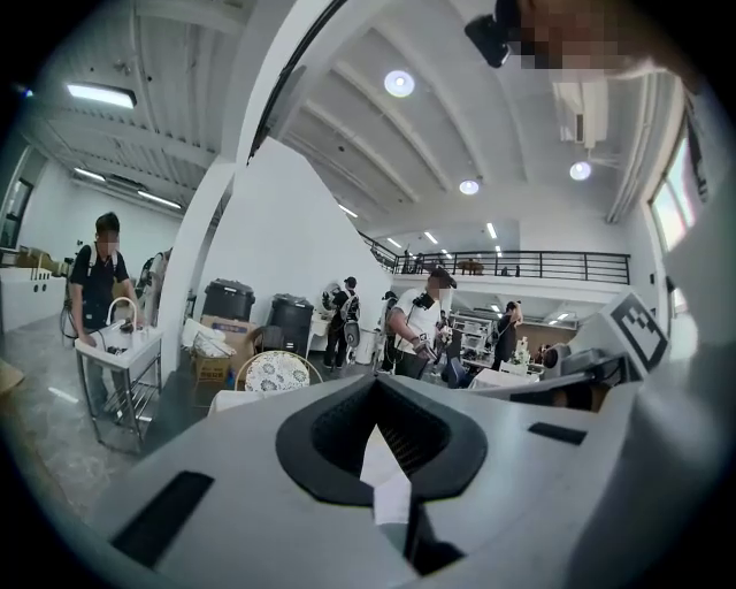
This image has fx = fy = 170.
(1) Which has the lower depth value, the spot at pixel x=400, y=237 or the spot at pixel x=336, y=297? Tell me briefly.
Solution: The spot at pixel x=336, y=297 is closest.
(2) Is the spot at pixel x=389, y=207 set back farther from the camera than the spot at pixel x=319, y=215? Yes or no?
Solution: yes
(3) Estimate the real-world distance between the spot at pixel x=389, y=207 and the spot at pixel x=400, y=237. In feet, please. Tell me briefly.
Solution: 4.6 feet
